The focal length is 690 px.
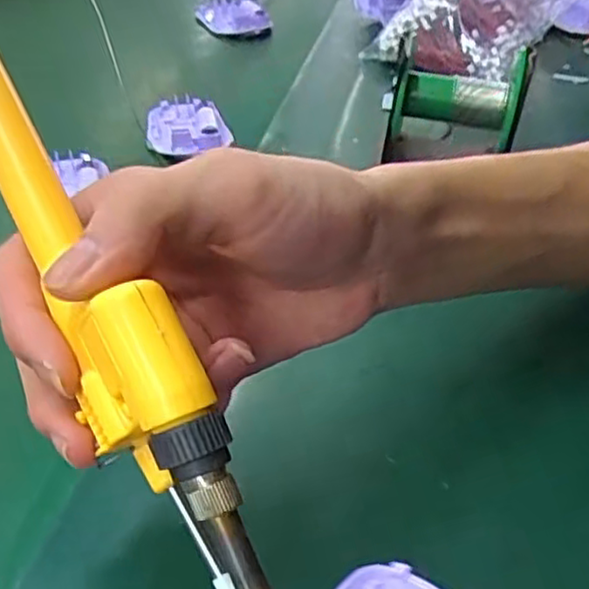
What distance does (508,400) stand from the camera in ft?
1.128

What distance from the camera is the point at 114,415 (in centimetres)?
17.3

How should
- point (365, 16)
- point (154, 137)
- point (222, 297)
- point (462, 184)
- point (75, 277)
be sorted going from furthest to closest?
1. point (365, 16)
2. point (154, 137)
3. point (462, 184)
4. point (222, 297)
5. point (75, 277)

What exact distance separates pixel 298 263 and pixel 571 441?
195 millimetres

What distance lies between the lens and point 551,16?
0.673 meters

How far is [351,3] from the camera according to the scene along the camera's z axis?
2.478ft

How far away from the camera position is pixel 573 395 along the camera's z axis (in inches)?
13.64

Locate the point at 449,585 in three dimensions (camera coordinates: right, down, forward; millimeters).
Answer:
(73, 136, 306)

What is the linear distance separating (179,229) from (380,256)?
0.081 m

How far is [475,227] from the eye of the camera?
0.892 feet

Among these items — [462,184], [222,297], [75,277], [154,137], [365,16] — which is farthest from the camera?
[365,16]

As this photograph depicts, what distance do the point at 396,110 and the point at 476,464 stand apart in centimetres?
23.7

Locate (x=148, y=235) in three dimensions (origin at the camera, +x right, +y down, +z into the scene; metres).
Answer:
(-0.036, -0.014, 0.176)

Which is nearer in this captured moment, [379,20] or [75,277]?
[75,277]

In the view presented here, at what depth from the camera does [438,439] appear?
1.076ft

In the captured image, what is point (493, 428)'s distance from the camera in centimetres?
33.3

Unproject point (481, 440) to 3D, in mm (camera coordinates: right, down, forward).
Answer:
(91, 71, 329)

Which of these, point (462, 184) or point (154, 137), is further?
point (154, 137)

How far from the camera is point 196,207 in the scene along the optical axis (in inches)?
7.17

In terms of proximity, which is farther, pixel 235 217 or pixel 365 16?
pixel 365 16

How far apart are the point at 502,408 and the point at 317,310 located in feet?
0.482

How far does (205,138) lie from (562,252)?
0.938ft

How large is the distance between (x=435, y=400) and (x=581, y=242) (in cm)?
9.7
